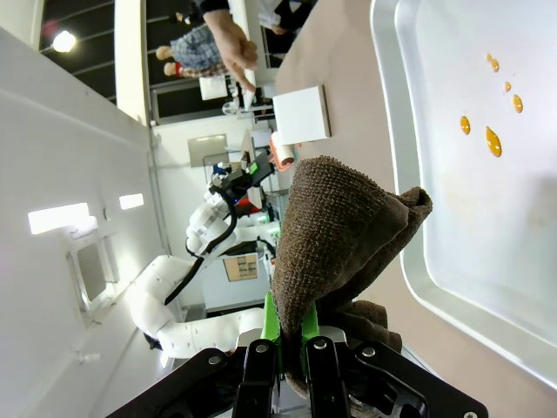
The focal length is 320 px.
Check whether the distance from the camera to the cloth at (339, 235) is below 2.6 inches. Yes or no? no
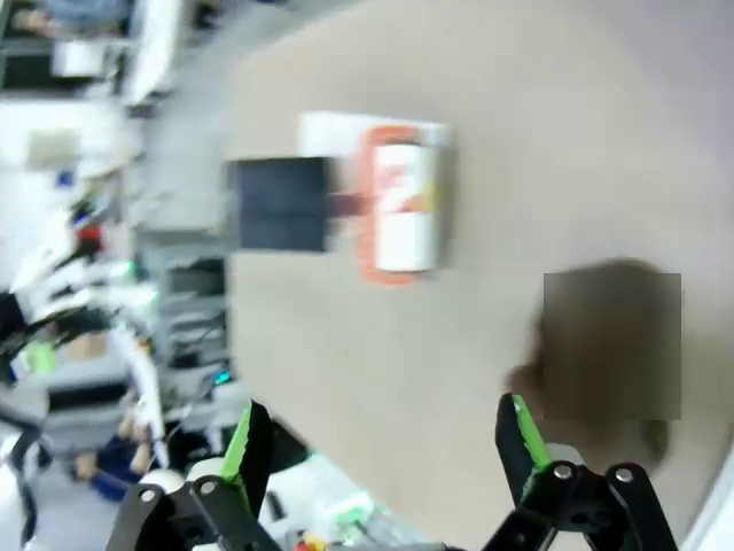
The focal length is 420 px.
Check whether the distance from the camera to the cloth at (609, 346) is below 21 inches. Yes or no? yes
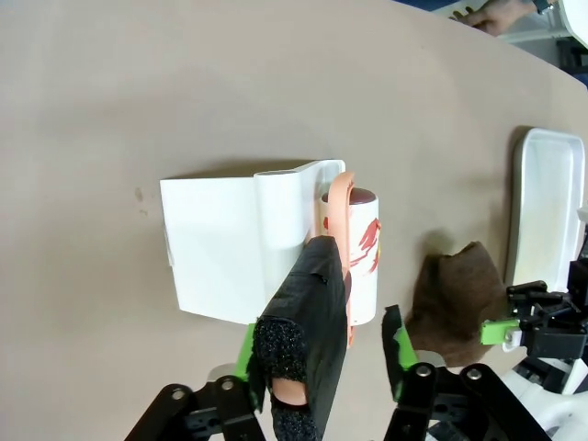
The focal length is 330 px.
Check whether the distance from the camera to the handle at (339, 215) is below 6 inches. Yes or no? no
